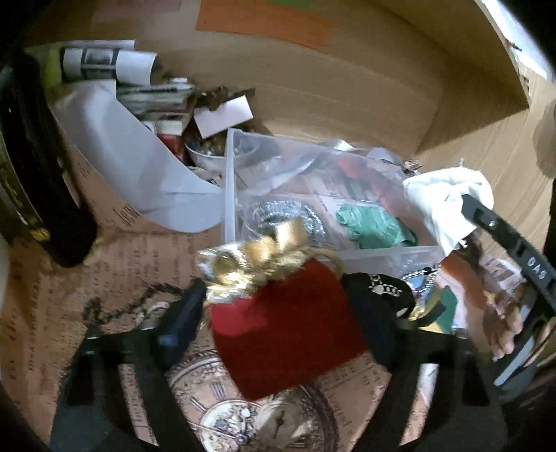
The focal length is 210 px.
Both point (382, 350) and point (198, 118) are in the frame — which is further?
point (198, 118)

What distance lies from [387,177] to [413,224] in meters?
0.088

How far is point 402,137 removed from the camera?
0.407m

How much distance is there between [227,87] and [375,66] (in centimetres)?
26.3

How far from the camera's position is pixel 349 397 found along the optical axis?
0.123m

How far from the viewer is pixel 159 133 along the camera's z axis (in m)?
0.200

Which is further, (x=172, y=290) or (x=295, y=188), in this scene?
(x=295, y=188)

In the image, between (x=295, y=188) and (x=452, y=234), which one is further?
(x=295, y=188)

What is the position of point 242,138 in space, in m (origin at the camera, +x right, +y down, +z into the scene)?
(-0.039, -0.094, 0.217)

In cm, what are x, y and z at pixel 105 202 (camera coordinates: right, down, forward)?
(-15.6, -2.0, 14.6)

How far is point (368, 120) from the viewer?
0.364 m

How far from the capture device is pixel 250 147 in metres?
0.230

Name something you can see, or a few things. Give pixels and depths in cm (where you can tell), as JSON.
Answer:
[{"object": "green cloth", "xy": [375, 226], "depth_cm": 24.6}, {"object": "red velvet pouch", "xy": [285, 330], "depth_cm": 9.9}, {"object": "clear plastic bin", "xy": [229, 194]}, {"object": "gold ribbon bow", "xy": [263, 253], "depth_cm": 9.9}]

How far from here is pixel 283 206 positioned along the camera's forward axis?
22.1cm

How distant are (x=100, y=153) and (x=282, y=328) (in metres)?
0.212

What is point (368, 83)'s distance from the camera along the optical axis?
303 millimetres

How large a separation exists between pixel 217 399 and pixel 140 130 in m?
0.248

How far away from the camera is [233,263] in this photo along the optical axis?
97 millimetres
